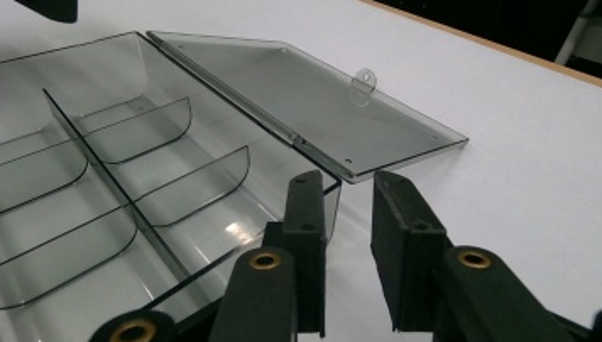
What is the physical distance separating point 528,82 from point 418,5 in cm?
176.4

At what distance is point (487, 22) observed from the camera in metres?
1.559

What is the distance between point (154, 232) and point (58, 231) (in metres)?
0.062

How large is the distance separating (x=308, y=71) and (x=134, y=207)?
18.8 centimetres

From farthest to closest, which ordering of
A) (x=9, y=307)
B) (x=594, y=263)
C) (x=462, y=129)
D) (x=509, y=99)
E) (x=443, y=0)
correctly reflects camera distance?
1. (x=443, y=0)
2. (x=509, y=99)
3. (x=462, y=129)
4. (x=594, y=263)
5. (x=9, y=307)

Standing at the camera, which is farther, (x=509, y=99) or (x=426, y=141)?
(x=509, y=99)

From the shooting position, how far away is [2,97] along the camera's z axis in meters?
0.205

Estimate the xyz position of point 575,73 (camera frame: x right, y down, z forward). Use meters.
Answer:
(0.283, -0.100, 0.365)

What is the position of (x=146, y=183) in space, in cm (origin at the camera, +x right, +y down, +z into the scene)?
(-8.1, 0.7, 19.6)

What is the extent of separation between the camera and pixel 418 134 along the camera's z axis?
0.788 feet

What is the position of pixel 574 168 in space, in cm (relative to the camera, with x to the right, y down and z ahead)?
(17.1, -0.2, 22.1)

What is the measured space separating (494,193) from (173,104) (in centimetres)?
18.8

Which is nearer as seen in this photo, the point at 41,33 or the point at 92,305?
the point at 92,305

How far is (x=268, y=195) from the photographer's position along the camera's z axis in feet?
0.626

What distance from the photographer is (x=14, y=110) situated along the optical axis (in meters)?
0.213

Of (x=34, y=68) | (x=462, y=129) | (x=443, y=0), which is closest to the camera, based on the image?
(x=34, y=68)

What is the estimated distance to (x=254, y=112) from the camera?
0.568ft

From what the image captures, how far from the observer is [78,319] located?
0.142 m

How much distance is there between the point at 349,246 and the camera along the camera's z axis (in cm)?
17.3

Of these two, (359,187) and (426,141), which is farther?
(426,141)

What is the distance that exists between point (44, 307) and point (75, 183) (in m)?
0.069

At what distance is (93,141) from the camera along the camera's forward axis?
0.191 m

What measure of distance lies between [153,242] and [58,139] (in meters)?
0.112
